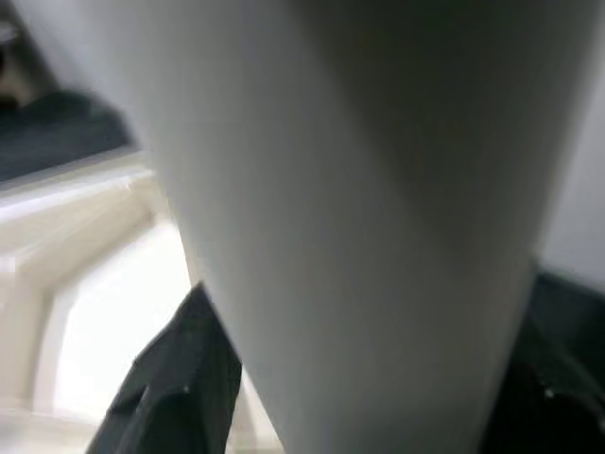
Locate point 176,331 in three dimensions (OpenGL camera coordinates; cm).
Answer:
(-2.2, -2.0, -6.9)

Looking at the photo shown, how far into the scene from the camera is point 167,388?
61mm

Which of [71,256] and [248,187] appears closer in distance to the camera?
[248,187]

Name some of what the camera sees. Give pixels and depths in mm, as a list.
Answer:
- leg (360, 190): 49 mm

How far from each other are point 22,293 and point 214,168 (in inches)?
11.13

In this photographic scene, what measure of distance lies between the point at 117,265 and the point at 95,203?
0.193 ft

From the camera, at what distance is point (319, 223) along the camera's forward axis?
50 mm

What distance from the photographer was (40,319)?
0.247 metres

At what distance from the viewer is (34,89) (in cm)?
81.9

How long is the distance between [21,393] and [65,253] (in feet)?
0.346

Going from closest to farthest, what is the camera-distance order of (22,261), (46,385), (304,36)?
(304,36), (46,385), (22,261)

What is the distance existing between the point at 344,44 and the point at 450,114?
0.057 feet

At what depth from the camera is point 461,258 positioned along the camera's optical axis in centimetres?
5.8

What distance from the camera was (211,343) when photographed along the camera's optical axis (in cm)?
6.7

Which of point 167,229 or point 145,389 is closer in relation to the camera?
point 145,389

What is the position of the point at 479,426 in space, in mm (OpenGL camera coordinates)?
(31, -36, -66)

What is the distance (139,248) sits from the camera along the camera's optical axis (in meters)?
0.282

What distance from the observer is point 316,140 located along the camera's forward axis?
46 mm
